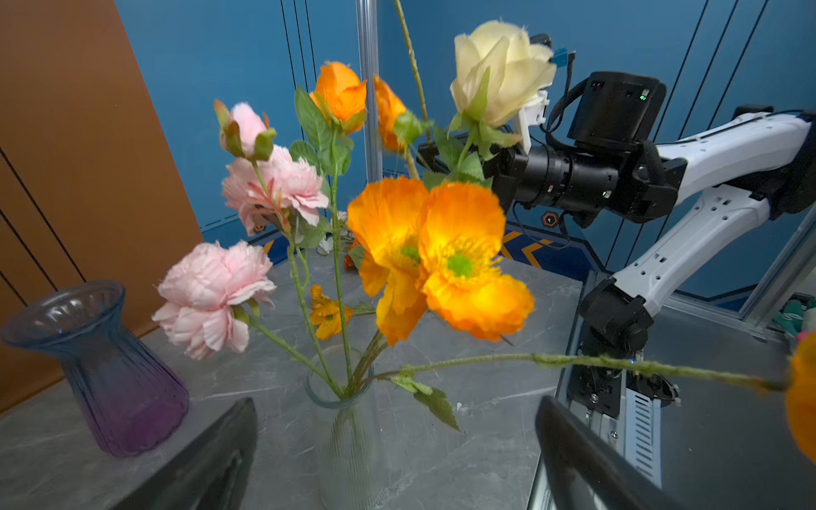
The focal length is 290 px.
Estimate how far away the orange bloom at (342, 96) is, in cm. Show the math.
True size ≈ 5.5 cm
Edges: (326, 117), (357, 77)
Size in the image = √((357 − 326)² + (117 − 77)²) = 51 px
Distance = focal length × true size ÷ size in the image = 290 × 5.5 ÷ 51 = 31.3 cm
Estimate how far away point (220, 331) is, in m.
0.186
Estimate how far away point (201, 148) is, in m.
0.617
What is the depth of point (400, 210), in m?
0.131
